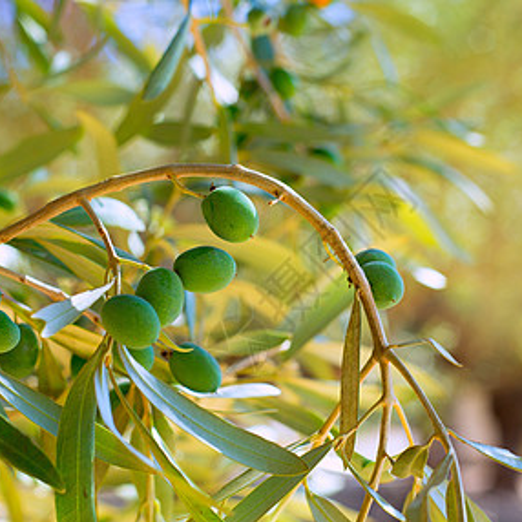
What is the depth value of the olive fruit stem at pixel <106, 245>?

36.0 centimeters.

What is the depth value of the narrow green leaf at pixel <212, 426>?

37.1 centimeters.

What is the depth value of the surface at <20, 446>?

34.8 centimeters.

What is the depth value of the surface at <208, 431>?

36.9 centimeters.

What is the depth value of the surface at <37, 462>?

34.6 centimeters.

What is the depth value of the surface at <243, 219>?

37.1 centimeters.

